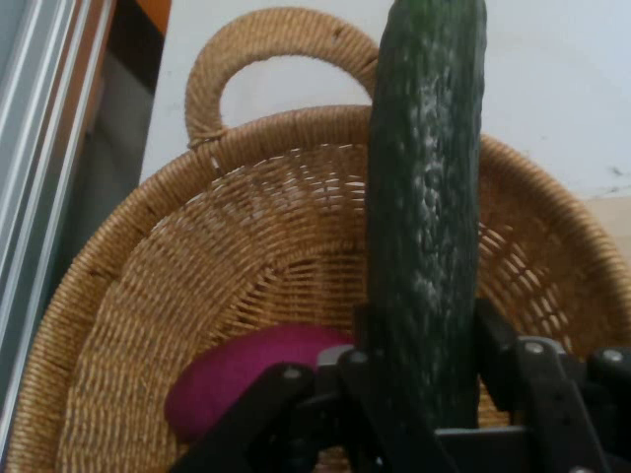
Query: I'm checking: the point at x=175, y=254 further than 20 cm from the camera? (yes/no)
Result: Yes.
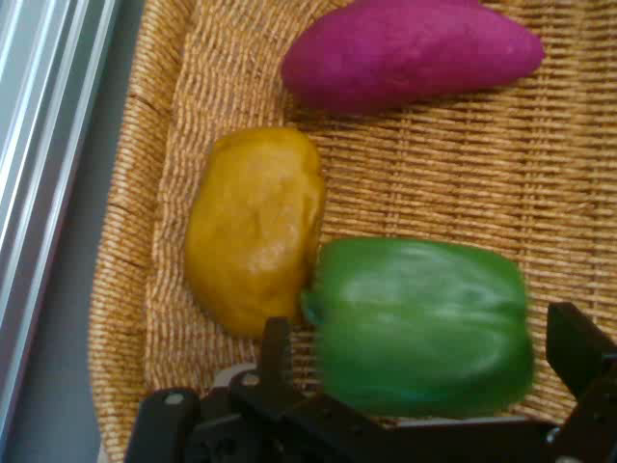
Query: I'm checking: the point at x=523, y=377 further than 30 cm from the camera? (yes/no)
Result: No.
